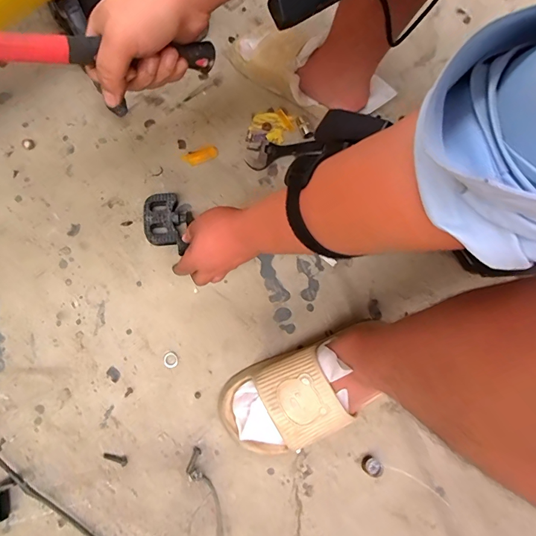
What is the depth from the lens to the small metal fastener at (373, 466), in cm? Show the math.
Edge pixels: (362, 457), (381, 475)
Physical size across the view ≈ 3.6 cm
Size in the image = sqrt((381 - 362)^2 + (475 - 457)^2) = 26 px
Focal length ≈ 380 px
Distance = focal length * physical size / size in the image = 380 * 3.6 / 26 = 52.6 cm
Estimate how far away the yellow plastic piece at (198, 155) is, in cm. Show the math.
Edge pixels: (184, 161), (217, 149)
Physical size across the view ≈ 6.3 cm
Size in the image = sqrt((217 - 184)^2 + (161 - 149)^2) = 35 px
Distance = focal length * physical size / size in the image = 380 * 6.3 / 35 = 68.4 cm
